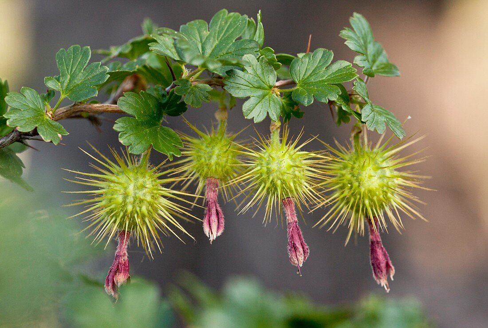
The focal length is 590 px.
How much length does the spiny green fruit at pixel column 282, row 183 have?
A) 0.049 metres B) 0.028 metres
B)
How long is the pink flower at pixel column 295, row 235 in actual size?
0.014 metres.
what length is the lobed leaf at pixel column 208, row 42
0.020 metres.
